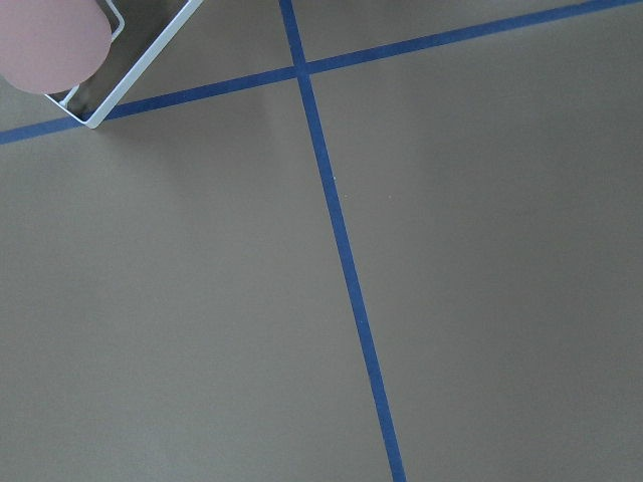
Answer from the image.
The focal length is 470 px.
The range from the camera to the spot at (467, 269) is 0.373 m.
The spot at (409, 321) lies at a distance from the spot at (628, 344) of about 0.179 m.
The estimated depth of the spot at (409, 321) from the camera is 0.371 m.
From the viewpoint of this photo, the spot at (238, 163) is 0.369 m away.
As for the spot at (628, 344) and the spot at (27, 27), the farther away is the spot at (628, 344).
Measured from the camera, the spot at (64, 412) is 0.360 m away.
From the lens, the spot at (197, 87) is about 0.369 m away.
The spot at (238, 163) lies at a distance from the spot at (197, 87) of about 0.068 m.
